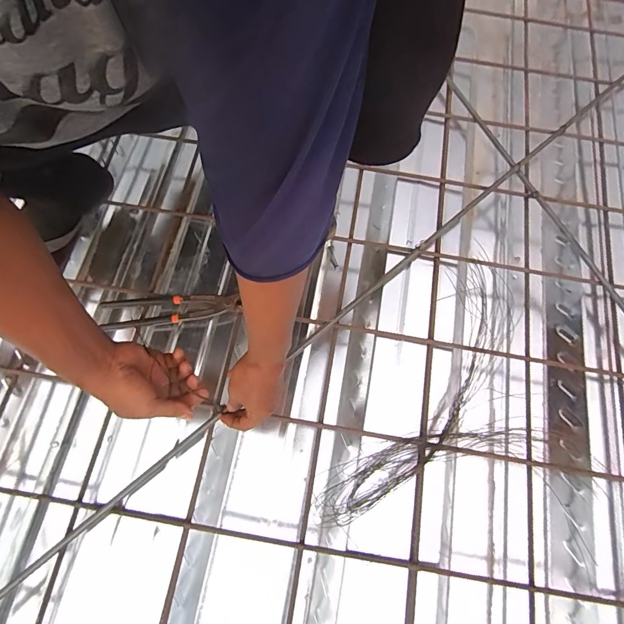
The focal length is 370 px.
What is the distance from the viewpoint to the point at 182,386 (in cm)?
46.7

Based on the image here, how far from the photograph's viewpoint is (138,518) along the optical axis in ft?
1.607

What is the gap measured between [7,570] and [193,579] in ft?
0.864

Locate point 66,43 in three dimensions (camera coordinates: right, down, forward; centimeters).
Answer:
(-12.3, -13.5, 18.5)

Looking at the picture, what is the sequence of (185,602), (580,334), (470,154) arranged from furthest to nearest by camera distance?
(470,154)
(580,334)
(185,602)

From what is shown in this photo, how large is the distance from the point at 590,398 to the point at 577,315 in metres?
0.142

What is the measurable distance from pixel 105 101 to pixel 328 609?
588mm

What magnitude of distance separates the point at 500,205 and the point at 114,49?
2.519 feet

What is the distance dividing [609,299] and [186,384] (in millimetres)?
695

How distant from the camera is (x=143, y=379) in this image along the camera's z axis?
41.4cm

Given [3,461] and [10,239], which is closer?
[10,239]

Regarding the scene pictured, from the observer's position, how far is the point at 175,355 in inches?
17.83

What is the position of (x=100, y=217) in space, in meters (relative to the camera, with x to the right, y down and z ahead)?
(-0.392, -0.174, 0.684)

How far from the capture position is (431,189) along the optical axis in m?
0.685

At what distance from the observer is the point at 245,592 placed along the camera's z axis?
0.527m

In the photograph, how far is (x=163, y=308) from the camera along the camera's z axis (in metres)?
0.588

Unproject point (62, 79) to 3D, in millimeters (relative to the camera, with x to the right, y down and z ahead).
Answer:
(-140, -130, 208)

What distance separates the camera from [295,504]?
0.575 m

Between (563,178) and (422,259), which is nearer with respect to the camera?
(422,259)

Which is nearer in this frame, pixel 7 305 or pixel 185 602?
pixel 7 305

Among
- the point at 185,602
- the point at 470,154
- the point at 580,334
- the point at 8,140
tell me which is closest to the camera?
the point at 8,140

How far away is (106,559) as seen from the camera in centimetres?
47.5

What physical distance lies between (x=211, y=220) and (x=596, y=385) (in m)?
0.695
